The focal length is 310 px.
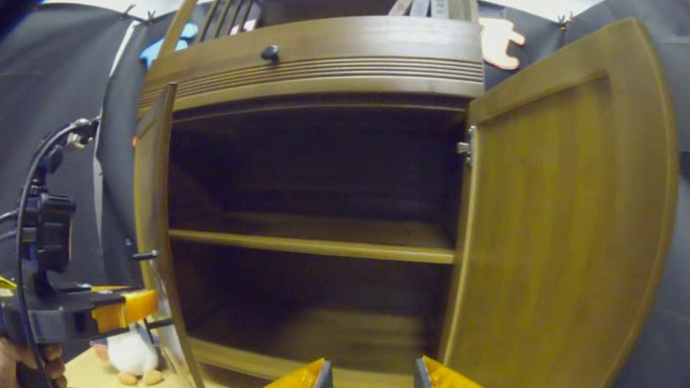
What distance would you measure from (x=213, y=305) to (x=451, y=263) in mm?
614

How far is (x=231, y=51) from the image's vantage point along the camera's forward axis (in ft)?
1.362

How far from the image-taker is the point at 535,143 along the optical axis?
0.196m

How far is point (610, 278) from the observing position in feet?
0.334

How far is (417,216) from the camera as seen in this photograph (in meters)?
0.646

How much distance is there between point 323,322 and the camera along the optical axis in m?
0.665

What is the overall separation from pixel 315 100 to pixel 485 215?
269mm

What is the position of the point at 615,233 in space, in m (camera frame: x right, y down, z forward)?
(0.132, 0.015, 0.104)

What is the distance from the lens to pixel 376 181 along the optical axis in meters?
0.664

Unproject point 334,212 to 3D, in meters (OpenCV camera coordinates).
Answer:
(-0.023, 0.047, 0.677)

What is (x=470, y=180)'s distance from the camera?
34.1 cm

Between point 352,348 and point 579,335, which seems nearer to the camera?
point 579,335

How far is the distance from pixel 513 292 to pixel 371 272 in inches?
21.14

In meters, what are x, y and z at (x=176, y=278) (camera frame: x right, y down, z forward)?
(-0.368, 0.186, 0.559)

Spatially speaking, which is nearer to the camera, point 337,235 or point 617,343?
point 617,343

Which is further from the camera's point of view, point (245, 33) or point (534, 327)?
point (245, 33)

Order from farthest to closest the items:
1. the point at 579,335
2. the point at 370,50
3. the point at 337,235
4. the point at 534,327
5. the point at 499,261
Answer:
the point at 337,235
the point at 370,50
the point at 499,261
the point at 534,327
the point at 579,335

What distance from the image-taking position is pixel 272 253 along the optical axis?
2.544 ft

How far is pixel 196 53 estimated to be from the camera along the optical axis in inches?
16.89

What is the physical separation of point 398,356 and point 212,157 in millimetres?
644

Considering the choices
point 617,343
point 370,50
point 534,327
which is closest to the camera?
point 617,343

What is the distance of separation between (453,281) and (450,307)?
0.041 metres

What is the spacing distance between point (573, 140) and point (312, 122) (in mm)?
447
